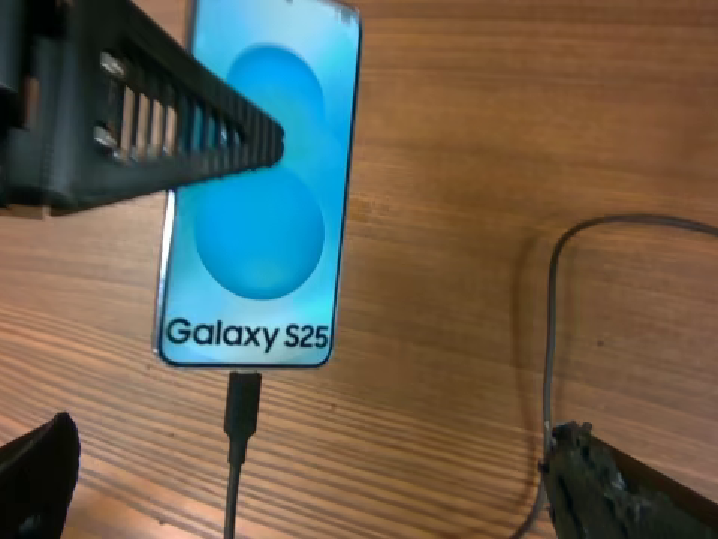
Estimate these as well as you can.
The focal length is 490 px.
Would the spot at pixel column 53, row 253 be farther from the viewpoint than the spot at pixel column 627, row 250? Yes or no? yes
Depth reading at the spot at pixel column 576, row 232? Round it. 13 in
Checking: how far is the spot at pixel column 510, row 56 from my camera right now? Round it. 14 in
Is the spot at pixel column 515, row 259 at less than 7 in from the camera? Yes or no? no
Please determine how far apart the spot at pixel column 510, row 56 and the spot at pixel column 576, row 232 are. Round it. 5 in
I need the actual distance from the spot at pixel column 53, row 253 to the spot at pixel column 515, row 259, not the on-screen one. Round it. 14 in
